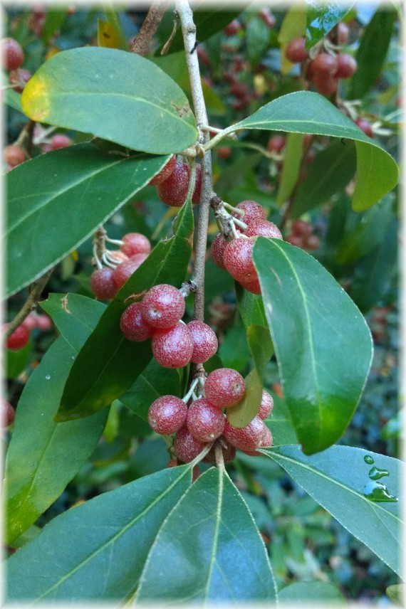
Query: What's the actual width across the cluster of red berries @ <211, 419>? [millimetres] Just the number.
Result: 25
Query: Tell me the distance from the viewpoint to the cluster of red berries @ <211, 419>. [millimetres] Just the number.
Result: 170
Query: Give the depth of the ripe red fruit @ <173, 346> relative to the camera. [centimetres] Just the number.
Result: 16.9
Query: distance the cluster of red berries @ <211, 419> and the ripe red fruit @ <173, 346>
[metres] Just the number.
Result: 0.017
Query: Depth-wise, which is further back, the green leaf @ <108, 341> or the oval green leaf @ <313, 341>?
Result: green leaf
